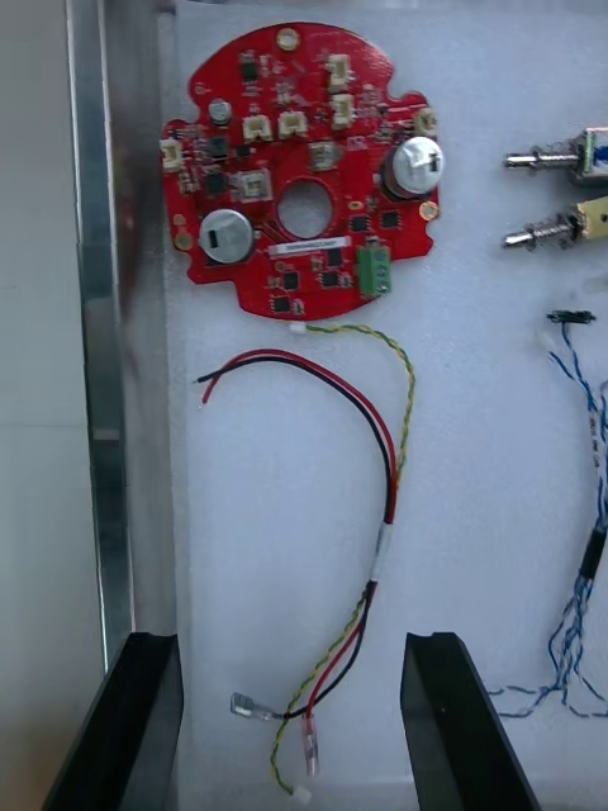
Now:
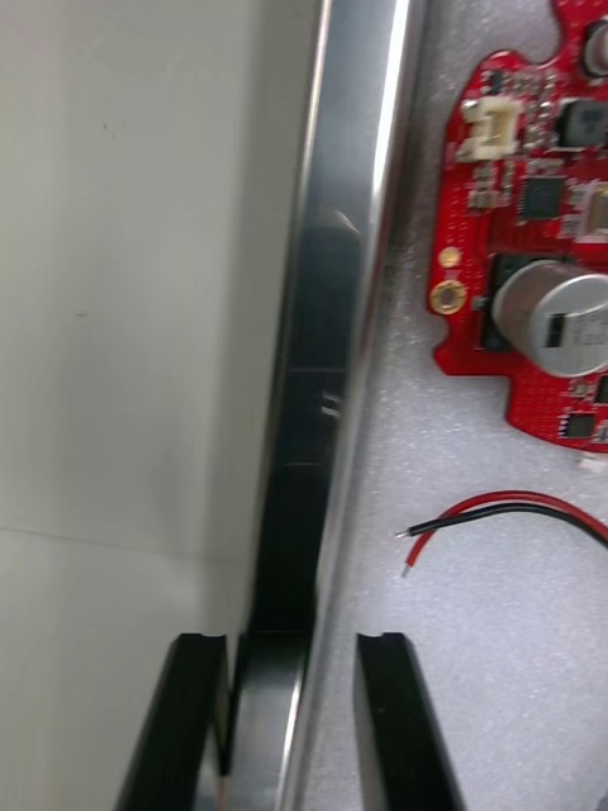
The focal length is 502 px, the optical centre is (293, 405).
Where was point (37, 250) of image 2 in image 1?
out of view
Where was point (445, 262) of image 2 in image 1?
[176, 223]
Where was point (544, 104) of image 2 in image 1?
[200, 140]
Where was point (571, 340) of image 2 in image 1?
[223, 242]
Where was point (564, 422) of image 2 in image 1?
[272, 304]
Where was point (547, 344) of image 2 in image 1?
[212, 246]
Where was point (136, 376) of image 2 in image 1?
[36, 316]
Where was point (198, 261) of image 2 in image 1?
[60, 247]
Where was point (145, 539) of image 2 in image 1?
[55, 417]
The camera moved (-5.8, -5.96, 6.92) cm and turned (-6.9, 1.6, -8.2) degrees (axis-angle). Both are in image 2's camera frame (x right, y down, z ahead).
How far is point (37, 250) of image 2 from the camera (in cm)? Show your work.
Same point in image 1: out of view, so can't triangulate
Estimated depth ≈ 9.2 cm
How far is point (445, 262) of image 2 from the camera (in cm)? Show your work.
Same point in image 1: (176, 223)
Lens distortion: small
With the camera's turn undone = (176, 223) rotated by (6.9, -1.6, 8.2) degrees = (188, 133)
Parallax in x = 188 - 445 = -257 px
Pixels from centre = 188 - 293 = -105 px
Depth = (focal length · move right - pixels from centre · move ahead) / parallax = (502 · (-5.8) - (-105) · 6.92) / (-257) = (-2911.6 - (-726.6)) / (-257) = -2185 / (-257) = 8.5 cm
